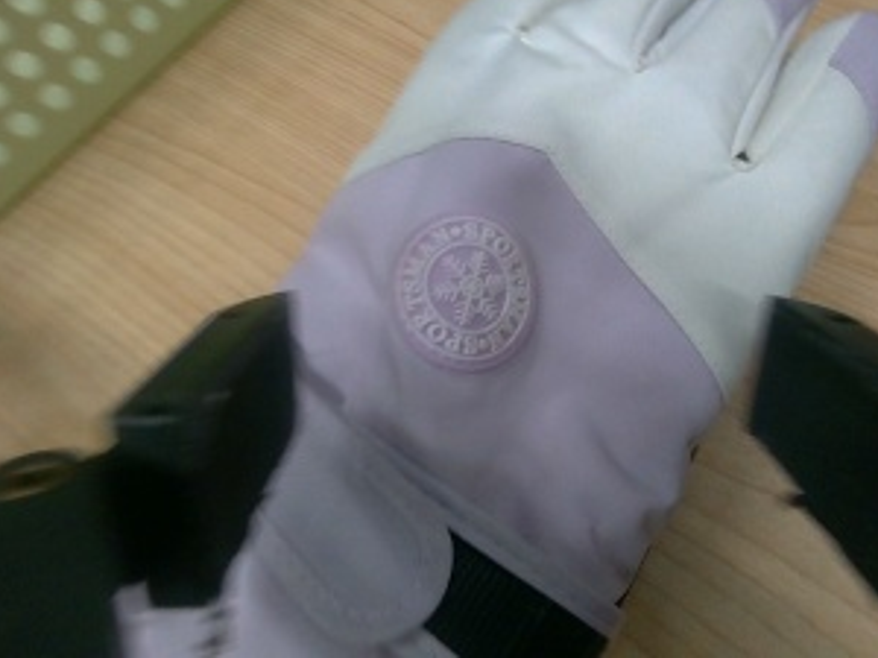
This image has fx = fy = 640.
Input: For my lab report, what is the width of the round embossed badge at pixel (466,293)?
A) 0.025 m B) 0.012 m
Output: A
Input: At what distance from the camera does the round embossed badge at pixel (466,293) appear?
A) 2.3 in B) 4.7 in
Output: B
